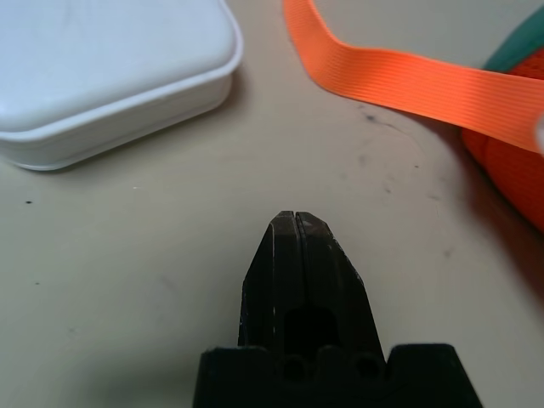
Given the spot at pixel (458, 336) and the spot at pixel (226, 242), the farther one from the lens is the spot at pixel (458, 336).
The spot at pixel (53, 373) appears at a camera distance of 10.1 cm.
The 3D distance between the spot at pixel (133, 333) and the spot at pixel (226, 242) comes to 4.4 cm.
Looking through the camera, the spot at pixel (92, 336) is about 10.6 cm away.
